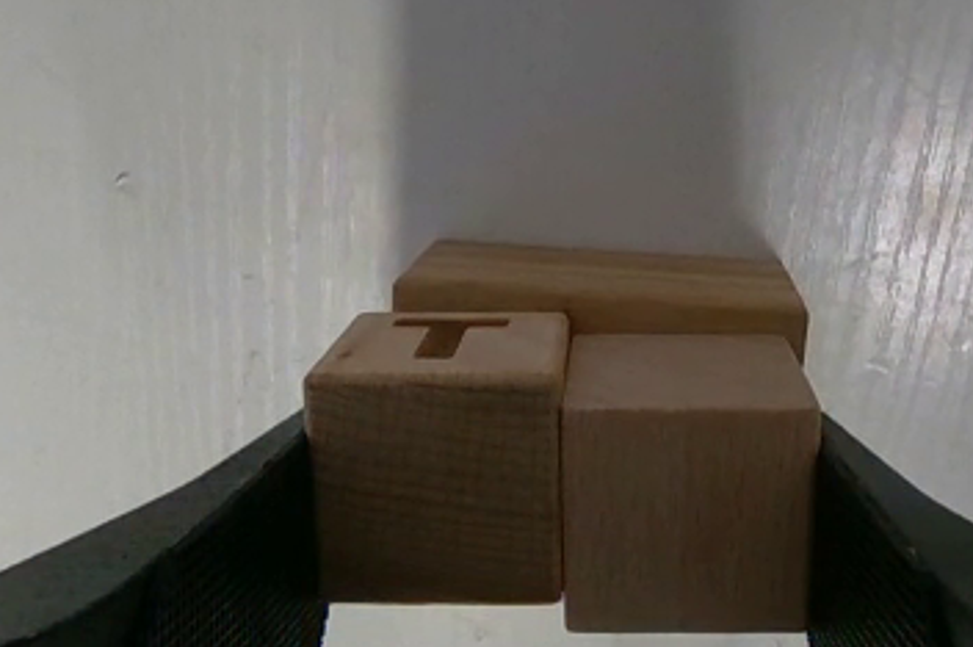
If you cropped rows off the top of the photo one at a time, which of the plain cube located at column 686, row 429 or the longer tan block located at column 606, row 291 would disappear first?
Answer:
the longer tan block
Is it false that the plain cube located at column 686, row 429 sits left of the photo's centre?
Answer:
yes
